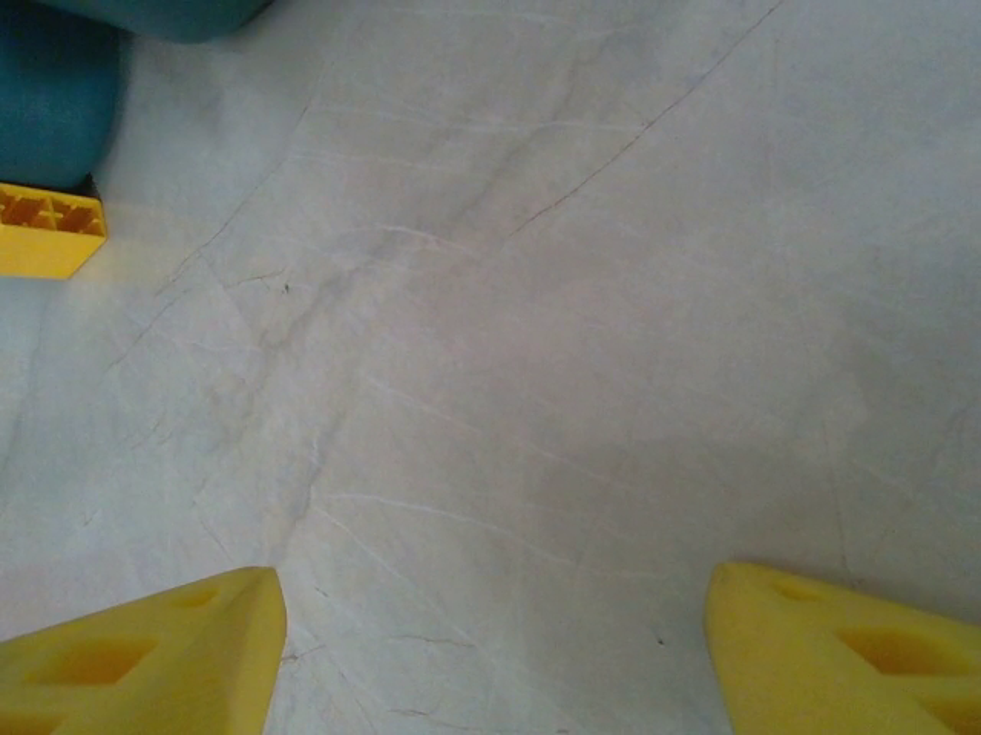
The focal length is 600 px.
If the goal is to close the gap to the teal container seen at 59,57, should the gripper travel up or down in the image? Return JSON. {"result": "up"}
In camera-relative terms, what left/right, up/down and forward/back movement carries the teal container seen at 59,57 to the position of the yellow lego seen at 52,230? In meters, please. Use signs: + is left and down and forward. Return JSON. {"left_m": 0.017, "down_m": 0.046, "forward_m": 0.021}
